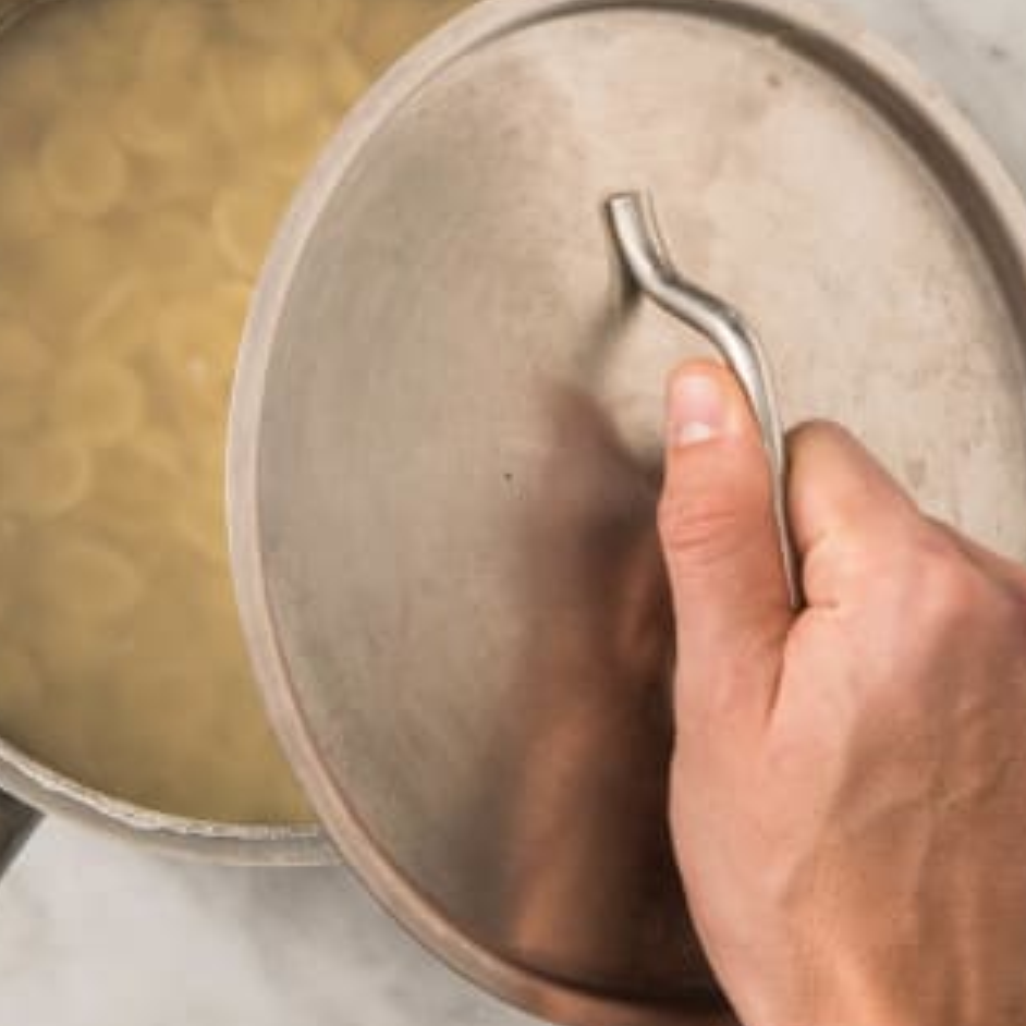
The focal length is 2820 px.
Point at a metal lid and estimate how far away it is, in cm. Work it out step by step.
Location: (553, 446)
Edges: (387, 906), (798, 4)
Apparent span = √((798 - 387)² + (906 - 4)²) = 991 px
Physical span ≈ 17.7 cm
Depth = focal length × physical span / apparent span = 2820 × 17.7 / 991 = 50.4 cm
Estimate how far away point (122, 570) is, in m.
0.604
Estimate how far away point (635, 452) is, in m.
0.503
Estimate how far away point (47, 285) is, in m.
0.606
